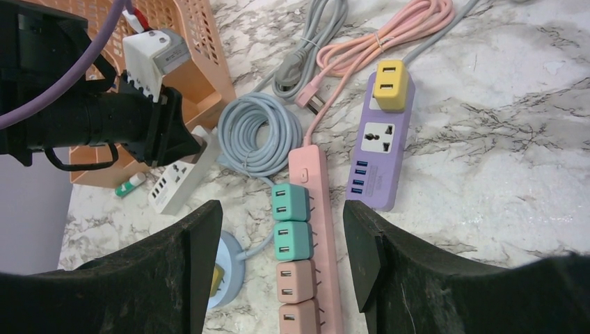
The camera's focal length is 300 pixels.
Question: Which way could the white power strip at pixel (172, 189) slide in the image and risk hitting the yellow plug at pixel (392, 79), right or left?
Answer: Right

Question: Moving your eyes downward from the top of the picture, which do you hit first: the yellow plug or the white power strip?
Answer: The yellow plug

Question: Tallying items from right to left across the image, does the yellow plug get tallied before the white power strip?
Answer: Yes

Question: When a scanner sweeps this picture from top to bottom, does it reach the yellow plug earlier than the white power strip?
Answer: Yes

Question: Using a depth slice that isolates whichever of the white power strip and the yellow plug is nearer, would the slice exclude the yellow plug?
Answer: No

